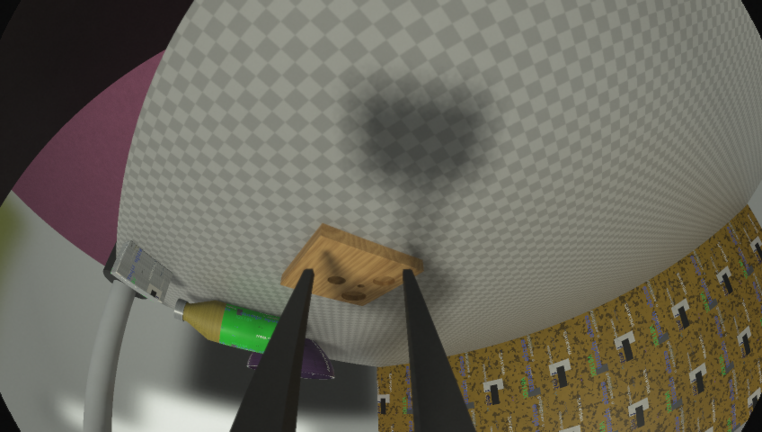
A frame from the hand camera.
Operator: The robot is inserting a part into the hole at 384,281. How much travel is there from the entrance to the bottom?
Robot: around 0.4 centimetres
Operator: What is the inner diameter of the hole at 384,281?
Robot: around 1.9 centimetres
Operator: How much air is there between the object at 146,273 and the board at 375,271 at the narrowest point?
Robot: around 15.8 centimetres
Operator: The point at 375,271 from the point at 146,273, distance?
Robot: around 25.6 centimetres
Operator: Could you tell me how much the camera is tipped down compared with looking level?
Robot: around 40°
